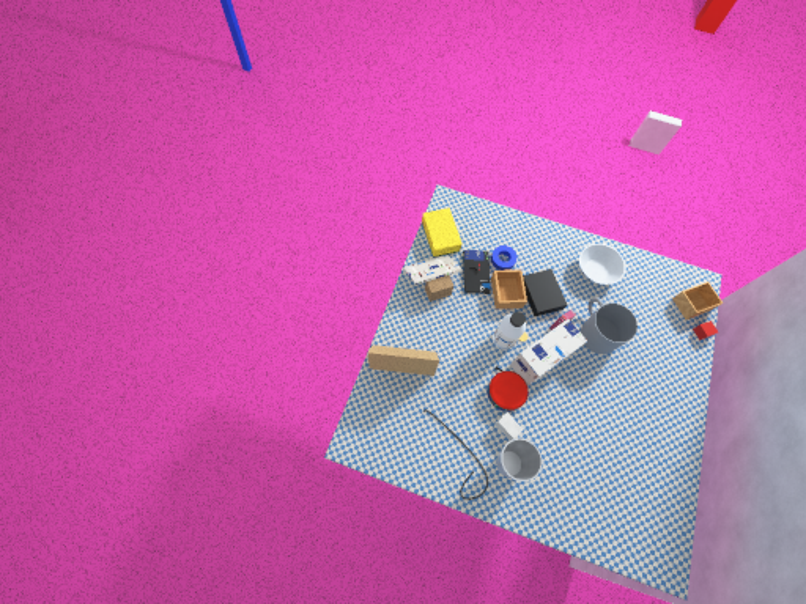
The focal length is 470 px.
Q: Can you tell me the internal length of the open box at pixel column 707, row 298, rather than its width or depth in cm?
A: 6.8
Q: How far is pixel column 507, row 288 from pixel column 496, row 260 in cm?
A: 7.5
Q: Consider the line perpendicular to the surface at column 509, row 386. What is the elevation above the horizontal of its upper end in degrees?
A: 90
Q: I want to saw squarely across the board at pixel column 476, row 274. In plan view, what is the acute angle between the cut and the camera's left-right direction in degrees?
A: 2
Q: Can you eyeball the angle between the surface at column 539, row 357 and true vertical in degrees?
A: 89
